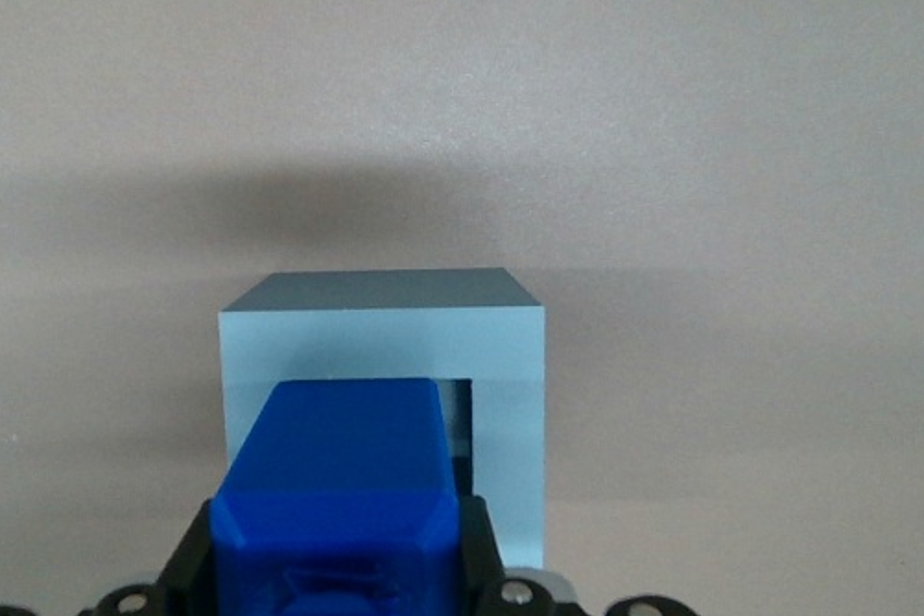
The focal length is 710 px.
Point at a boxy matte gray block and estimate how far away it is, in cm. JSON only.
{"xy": [408, 323], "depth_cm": 19.6}
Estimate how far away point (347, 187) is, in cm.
26.9
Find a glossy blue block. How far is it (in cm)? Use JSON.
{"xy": [334, 513], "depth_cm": 12.7}
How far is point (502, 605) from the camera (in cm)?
10.2
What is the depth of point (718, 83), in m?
0.263
